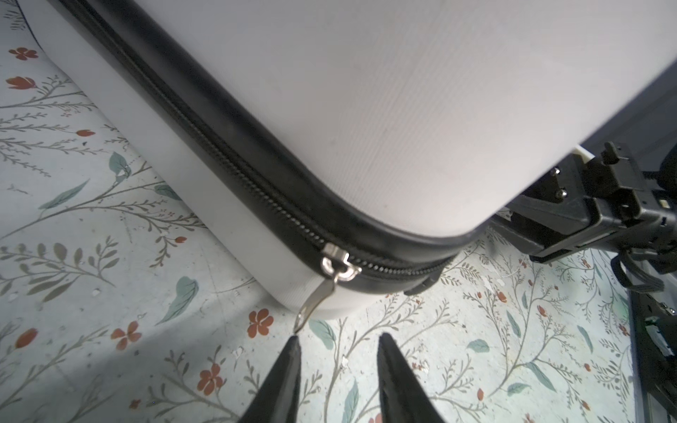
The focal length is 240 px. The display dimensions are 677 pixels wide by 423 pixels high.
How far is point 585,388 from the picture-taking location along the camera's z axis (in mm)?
226

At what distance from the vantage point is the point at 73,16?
12.1 cm

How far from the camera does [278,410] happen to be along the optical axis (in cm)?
6.1

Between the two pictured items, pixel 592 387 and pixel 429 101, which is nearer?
pixel 429 101

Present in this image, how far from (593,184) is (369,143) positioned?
0.757 feet

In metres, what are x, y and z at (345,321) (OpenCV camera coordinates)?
(0.004, 0.076, 0.175)

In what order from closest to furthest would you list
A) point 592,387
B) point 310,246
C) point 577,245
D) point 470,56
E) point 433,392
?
point 470,56 → point 310,246 → point 433,392 → point 577,245 → point 592,387

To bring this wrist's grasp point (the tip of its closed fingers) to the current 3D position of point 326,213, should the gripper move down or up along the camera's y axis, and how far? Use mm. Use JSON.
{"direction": "up", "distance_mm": 50}

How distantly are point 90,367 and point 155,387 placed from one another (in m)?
0.031

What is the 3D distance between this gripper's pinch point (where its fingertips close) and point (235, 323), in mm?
86

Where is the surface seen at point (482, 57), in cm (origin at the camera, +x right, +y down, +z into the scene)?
(2.5, -2.5, 4.2)

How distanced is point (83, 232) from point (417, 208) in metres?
0.197

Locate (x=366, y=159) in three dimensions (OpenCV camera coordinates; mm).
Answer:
(7, -12, 59)

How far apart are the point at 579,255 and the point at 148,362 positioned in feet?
1.772

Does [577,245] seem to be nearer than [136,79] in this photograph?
No

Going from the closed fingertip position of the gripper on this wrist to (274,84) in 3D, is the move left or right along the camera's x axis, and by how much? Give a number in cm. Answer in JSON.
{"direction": "left", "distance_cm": 1.6}

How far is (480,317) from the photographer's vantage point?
8.93 inches

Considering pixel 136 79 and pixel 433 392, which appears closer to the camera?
pixel 136 79

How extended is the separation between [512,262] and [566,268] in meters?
0.117

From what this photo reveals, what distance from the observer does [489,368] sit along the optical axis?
0.654ft

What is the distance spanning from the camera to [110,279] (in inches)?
5.44

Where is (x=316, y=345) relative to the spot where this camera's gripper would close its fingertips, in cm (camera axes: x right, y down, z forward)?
(-1.4, 3.3, 6.5)

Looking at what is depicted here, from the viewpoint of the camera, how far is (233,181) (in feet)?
0.293

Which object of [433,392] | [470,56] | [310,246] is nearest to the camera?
[470,56]

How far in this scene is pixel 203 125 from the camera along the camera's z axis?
86 millimetres

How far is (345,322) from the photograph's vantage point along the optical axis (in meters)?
0.175
